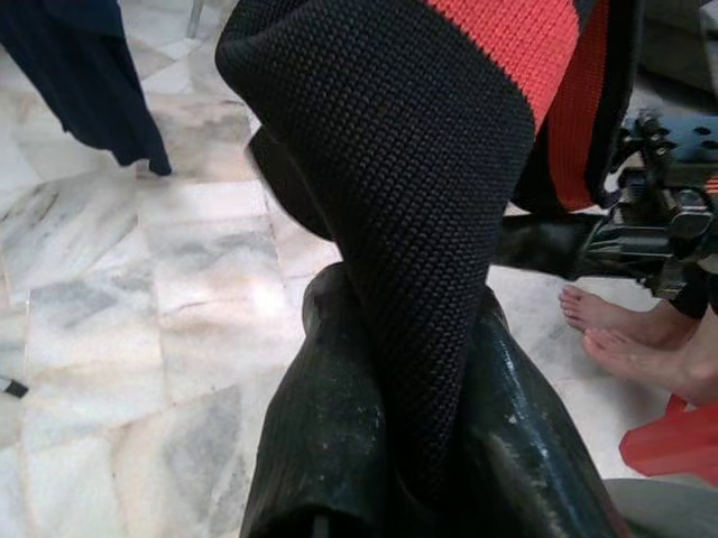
- How far does the camera sit from the surface at column 473, row 47?
(1) 2 centimetres
(2) 3 centimetres
(3) 6 centimetres
(4) 1 centimetre
- (3) 6 centimetres
- In this picture, how far from the camera is the surface at column 18, row 509?
(1) 76 centimetres
(2) 49 centimetres
- (1) 76 centimetres
- The surface at column 212, row 243 is how far from the camera?
(1) 61 centimetres
(2) 101 centimetres
- (2) 101 centimetres
- Depth estimate for the surface at column 241, row 228, please.
(1) 324 centimetres
(2) 103 centimetres
(3) 58 centimetres
(4) 183 centimetres
- (2) 103 centimetres
- which one closer to camera, the surface at column 294, row 269 or the surface at column 213, row 407?
(1) the surface at column 294, row 269
(2) the surface at column 213, row 407
- (2) the surface at column 213, row 407
- depth from camera for the surface at column 101, row 436
(1) 41 centimetres
(2) 82 centimetres
- (2) 82 centimetres
